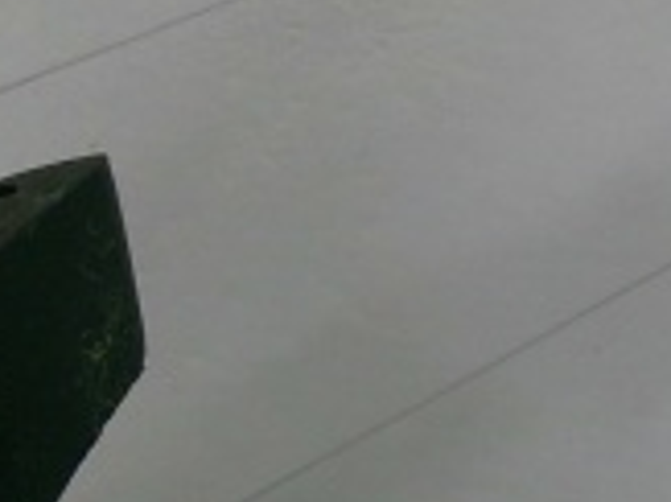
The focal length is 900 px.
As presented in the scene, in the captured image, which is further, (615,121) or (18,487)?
(615,121)

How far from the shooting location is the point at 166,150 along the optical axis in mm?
181

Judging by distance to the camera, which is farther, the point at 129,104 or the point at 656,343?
the point at 129,104

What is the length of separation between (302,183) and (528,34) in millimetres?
58

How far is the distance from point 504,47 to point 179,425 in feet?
0.322

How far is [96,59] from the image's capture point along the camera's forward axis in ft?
0.622

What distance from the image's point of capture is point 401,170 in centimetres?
17.6

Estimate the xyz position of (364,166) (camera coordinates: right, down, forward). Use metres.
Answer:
(0.006, -0.016, 0.177)

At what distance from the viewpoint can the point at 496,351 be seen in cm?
16.1

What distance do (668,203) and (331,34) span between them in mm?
77

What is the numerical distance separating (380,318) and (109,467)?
2.03 inches

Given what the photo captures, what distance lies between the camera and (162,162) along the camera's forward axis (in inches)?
7.09

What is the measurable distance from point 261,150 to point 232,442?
56mm

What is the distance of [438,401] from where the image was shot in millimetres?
159

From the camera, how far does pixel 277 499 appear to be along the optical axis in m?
0.155

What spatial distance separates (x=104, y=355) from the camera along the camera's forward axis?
9.0 cm

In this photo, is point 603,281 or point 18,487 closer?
point 18,487

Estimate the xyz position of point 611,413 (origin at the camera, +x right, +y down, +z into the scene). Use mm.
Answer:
(50, 29, 155)

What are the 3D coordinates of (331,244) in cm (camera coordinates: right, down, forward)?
(0.0, -0.1, 17.2)

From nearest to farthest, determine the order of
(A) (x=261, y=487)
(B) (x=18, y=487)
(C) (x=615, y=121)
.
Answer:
(B) (x=18, y=487), (A) (x=261, y=487), (C) (x=615, y=121)

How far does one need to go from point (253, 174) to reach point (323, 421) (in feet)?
0.163

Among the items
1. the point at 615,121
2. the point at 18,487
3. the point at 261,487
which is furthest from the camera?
the point at 615,121

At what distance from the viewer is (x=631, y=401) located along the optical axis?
15.6 cm
